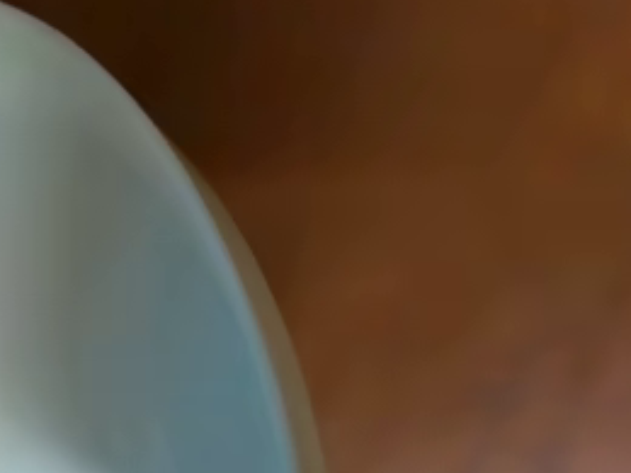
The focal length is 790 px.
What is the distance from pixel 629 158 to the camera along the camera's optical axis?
0.702ft

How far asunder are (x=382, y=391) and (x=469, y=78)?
0.293 ft

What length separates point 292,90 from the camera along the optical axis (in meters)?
0.225

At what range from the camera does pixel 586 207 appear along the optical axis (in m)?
0.215

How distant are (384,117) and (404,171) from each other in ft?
0.051

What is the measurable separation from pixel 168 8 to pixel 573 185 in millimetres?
123

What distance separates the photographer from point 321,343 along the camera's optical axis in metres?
0.220

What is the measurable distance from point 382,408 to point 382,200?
0.191 feet

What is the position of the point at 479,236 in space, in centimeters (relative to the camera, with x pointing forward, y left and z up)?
(21.7, -4.5, 0.0)

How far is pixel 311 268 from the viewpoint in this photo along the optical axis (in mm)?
222

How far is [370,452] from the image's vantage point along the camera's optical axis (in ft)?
0.715

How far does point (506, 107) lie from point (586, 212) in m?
0.036

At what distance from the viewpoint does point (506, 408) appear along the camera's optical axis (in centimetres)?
21.5

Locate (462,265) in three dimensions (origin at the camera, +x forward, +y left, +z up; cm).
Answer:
(21.7, -4.0, -0.8)

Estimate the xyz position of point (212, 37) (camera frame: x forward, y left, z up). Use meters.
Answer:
(0.228, 0.029, 0.056)

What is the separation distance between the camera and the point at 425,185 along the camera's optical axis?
0.720 feet

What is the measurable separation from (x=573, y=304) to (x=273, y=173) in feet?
0.296

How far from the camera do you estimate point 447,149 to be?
21.9cm
